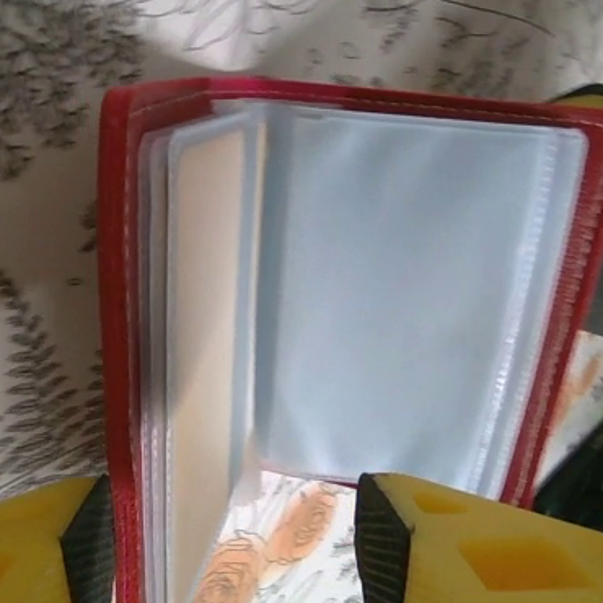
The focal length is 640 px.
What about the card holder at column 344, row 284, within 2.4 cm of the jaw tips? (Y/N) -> N
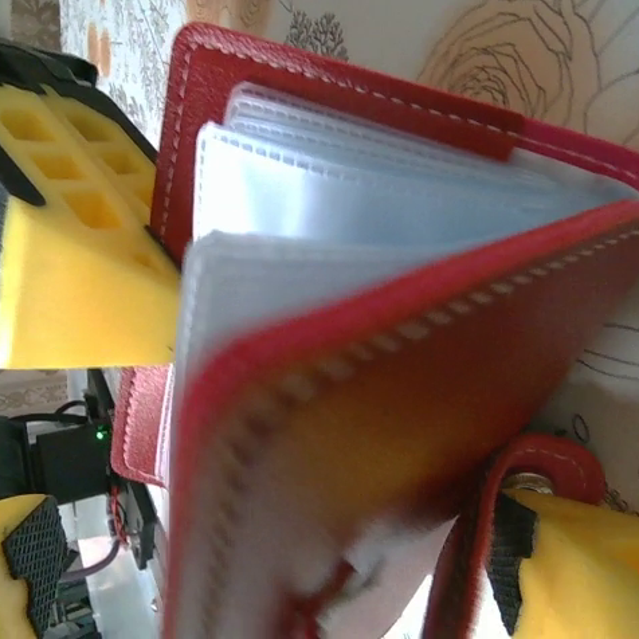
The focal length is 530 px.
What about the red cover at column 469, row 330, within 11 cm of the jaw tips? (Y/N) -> Y
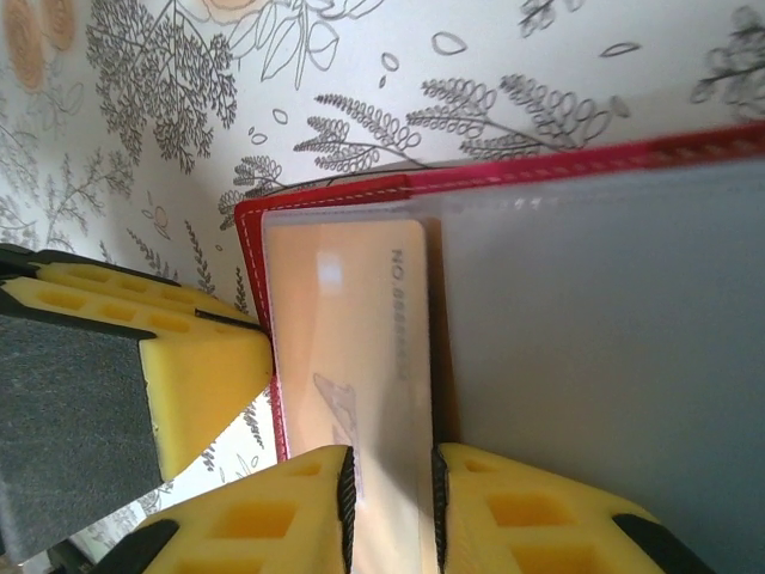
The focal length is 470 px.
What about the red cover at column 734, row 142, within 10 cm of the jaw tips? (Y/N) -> Y
